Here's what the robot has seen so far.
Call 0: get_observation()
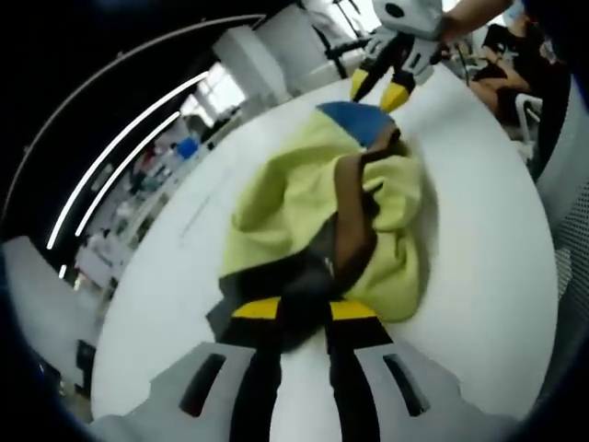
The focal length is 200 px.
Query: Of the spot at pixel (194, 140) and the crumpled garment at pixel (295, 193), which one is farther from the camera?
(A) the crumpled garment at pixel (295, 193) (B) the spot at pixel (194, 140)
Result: B
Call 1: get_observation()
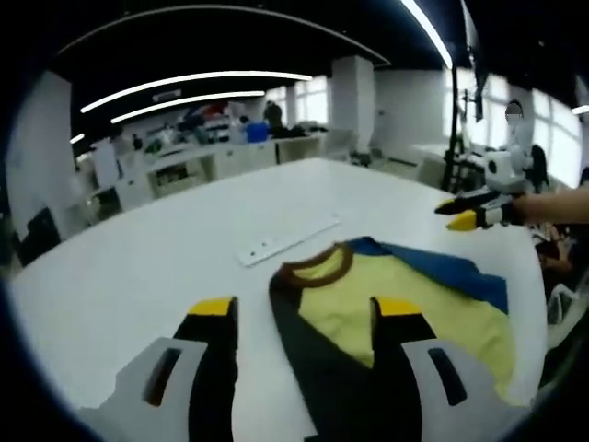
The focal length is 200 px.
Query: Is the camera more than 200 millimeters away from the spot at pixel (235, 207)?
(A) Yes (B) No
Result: A
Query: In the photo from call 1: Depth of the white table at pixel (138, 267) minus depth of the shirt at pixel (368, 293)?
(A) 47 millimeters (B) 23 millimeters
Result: A
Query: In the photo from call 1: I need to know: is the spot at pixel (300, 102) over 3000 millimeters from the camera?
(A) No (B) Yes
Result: B
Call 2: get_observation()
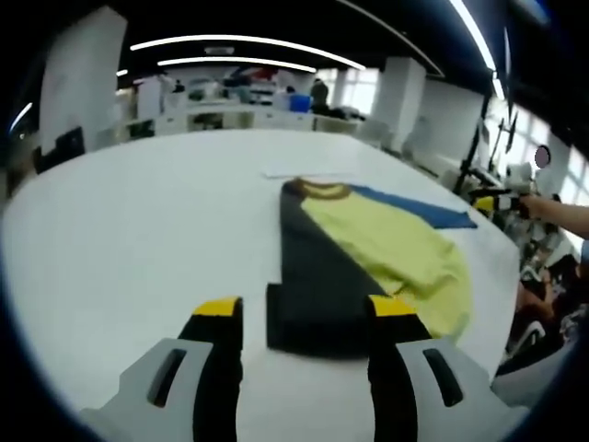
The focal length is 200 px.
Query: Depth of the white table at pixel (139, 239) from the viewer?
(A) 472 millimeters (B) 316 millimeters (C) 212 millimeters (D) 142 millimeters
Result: C
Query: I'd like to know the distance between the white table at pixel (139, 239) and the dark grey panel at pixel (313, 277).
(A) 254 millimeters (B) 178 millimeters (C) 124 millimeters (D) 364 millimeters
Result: A
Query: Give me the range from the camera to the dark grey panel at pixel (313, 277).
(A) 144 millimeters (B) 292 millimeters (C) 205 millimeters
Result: C
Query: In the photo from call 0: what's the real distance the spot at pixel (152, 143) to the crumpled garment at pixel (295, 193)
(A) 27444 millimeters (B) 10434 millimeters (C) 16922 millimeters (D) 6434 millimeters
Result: D
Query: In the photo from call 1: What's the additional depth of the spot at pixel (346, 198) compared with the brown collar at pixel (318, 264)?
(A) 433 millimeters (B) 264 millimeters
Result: B
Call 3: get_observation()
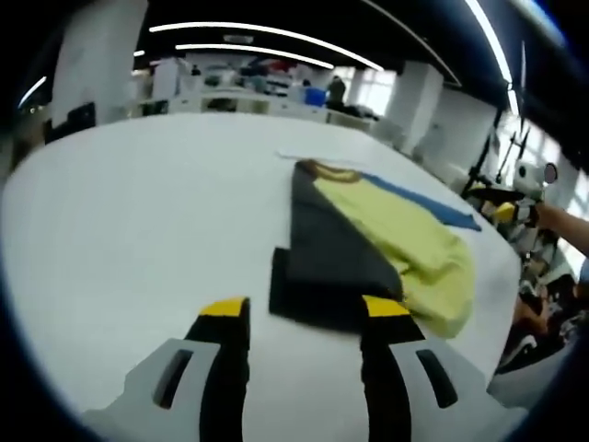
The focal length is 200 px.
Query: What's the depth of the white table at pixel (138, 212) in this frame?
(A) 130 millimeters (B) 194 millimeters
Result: B
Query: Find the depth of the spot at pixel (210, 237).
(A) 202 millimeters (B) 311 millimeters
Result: A
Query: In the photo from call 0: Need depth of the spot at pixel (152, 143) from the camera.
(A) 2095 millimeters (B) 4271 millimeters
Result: B
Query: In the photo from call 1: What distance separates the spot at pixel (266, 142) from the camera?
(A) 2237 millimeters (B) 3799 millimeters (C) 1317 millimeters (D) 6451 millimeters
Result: A
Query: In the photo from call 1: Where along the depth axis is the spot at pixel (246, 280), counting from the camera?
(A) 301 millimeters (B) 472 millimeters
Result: A
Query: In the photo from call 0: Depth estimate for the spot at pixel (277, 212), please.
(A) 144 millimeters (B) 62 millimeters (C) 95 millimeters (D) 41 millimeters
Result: A
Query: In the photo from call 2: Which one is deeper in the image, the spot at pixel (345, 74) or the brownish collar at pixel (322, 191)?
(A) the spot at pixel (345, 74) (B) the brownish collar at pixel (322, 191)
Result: A
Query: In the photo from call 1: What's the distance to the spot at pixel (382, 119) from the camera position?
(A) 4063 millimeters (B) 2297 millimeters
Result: A
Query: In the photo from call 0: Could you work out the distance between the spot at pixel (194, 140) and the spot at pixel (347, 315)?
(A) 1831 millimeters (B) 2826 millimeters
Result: B
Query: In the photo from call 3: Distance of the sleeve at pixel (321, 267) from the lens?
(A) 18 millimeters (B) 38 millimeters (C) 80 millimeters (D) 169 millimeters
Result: D
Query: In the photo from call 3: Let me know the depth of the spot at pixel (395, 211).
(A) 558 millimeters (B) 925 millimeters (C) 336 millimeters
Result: C
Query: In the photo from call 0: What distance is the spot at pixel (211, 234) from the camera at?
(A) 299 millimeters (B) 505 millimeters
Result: A
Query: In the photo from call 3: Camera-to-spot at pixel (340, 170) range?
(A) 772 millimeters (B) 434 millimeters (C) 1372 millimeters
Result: B
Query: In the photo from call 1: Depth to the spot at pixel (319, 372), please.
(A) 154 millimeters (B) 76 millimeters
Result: A
